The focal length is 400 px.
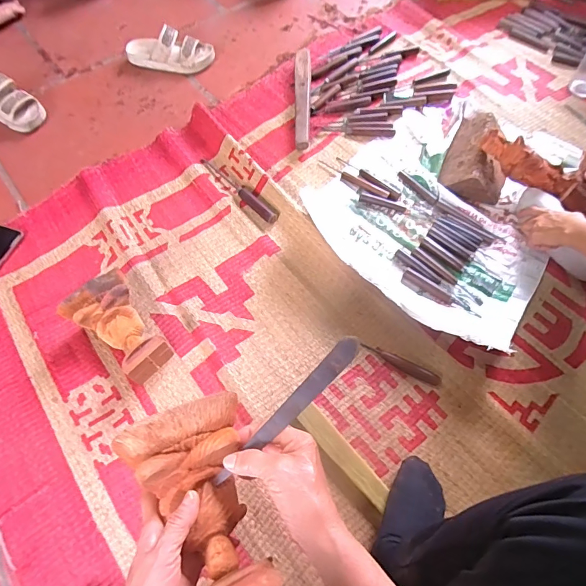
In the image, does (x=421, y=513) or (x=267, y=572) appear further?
(x=421, y=513)

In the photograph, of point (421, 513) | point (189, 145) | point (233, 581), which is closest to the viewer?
point (233, 581)

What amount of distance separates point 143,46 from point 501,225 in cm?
94.5

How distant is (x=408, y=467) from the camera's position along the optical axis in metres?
0.596

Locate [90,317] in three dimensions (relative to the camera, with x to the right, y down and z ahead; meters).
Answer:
(-0.338, 0.041, 0.667)

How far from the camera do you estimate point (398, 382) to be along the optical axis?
692 mm

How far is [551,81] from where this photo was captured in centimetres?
101.7

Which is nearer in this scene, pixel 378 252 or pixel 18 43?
pixel 378 252

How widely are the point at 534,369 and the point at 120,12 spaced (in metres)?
1.372

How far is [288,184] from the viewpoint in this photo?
88.0 centimetres

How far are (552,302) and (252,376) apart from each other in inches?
23.30

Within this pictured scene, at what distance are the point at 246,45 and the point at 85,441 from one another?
1030mm

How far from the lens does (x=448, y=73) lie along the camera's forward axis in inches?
40.50

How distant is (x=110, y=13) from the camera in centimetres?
112.2

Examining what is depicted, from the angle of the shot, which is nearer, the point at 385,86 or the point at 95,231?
the point at 95,231

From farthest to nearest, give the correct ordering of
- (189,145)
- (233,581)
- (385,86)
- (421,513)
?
(385,86) → (189,145) → (421,513) → (233,581)

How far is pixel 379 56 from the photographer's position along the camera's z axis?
1049 millimetres

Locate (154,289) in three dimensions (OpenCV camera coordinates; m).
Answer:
(-0.266, -0.006, 0.767)

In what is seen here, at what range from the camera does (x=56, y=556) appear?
57.0 cm

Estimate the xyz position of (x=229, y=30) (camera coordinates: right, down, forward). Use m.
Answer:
(-0.174, -0.728, 1.106)

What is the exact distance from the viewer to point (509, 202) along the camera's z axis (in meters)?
0.856

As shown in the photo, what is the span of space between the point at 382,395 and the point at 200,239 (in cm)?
47.1

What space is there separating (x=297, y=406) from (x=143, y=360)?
0.349m
